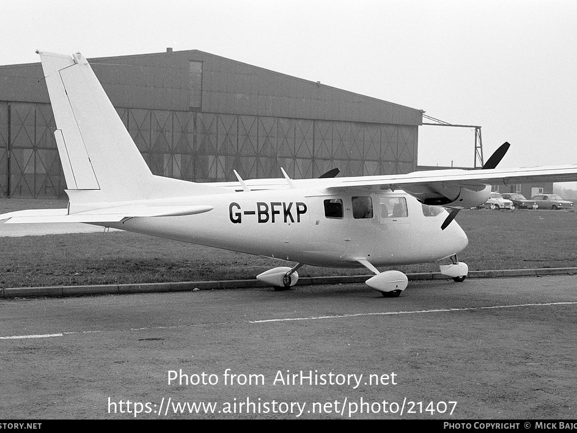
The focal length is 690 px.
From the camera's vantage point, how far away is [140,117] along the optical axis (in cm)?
5205

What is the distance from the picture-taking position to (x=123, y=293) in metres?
13.2

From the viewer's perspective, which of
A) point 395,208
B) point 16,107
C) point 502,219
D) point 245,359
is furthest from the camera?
point 16,107

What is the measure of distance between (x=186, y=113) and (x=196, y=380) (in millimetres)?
47520

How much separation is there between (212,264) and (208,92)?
3773 cm

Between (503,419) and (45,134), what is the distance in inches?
1997

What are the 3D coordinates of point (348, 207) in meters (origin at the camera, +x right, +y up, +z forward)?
(1.22, 0.19, 14.08)

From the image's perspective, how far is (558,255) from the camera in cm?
2072

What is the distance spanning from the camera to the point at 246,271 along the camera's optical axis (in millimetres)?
16054

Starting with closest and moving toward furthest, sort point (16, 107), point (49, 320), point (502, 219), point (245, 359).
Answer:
point (245, 359) → point (49, 320) → point (502, 219) → point (16, 107)

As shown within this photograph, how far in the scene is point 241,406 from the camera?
19.5 feet

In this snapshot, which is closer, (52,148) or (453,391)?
(453,391)

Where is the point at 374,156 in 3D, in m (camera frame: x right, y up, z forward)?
(7.37, 5.08, 58.48)

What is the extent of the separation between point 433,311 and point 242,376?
5.39 meters

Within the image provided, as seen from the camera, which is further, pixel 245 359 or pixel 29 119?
pixel 29 119

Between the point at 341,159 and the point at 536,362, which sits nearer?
the point at 536,362

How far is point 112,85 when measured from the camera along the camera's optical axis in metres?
51.2

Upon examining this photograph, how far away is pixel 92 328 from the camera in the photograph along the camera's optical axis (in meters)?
9.46

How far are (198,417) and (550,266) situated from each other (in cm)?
1467

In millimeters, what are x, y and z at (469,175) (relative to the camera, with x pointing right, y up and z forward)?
(3419, 781, 13003)

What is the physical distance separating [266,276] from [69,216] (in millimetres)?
4790

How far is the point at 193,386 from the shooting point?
258 inches

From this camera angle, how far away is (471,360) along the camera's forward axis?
7869 mm
